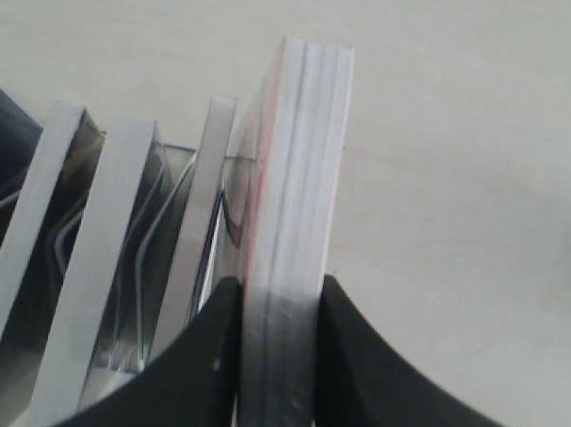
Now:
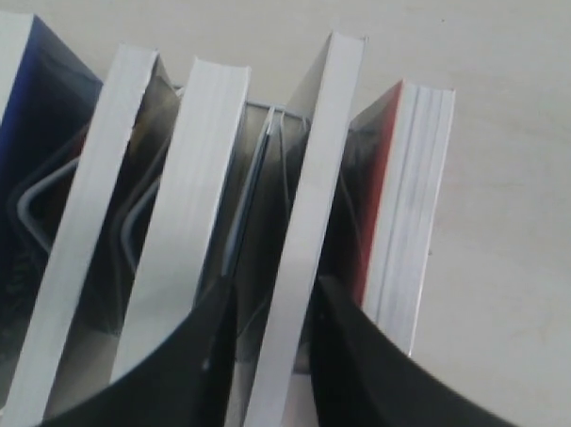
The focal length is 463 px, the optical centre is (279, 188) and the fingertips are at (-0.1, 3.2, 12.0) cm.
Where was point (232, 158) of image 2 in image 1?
[147, 190]
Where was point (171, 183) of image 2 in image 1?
[94, 204]
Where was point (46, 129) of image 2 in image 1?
out of view
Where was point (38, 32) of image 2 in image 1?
out of view
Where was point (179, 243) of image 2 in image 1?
[98, 250]
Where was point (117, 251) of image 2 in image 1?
[51, 260]
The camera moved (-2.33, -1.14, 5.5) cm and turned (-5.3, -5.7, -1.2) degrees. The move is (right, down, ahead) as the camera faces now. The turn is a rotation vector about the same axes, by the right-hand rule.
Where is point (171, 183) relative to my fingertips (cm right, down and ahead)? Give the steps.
Match in image 1: (94, 204)
Lens distortion: small
Corrected for the turn = (94, 204) rotated by (5.3, 5.7, 1.2) degrees = (145, 158)
Parallax in x = 145 - 171 = -26 px
Pixels from centre = 145 - 279 = -134 px
Depth = (focal length * move right - pixels from centre * move ahead) / parallax = (463 * (-2.33) - (-134) * 5.5) / (-26) = (-1078.79 - (-737)) / (-26) = -341.79 / (-26) = 13.1 cm
Right of the camera = (x - centre x) * depth / focal length = (171 - 279) * 13.1 / 463 = -3.1 cm
Down from the camera = (y - centre y) * depth / focal length = (183 - 188) * 13.1 / 463 = -0.1 cm
From the fingertips = (right, down, depth) - fingertips = (-3.1, -0.1, 13.1) - (-0.1, 3.2, 12.0) = (-3.0, -3.3, 1.1) cm
Between the fingers? no
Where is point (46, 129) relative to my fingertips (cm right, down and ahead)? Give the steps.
Match in image 1: out of view, so can't triangulate
Estimated depth ≈ 16.8 cm
Right of the camera = (x - centre x) * depth / focal length = (46 - 279) * 16.8 / 463 = -8.5 cm
Down from the camera = (y - centre y) * depth / focal length = (129 - 188) * 16.8 / 463 = -2.1 cm
From the fingertips = (right, down, depth) - fingertips = (-8.5, -2.1, 16.8) - (-0.1, 3.2, 12.0) = (-8.4, -5.3, 4.8) cm
Between the fingers? no
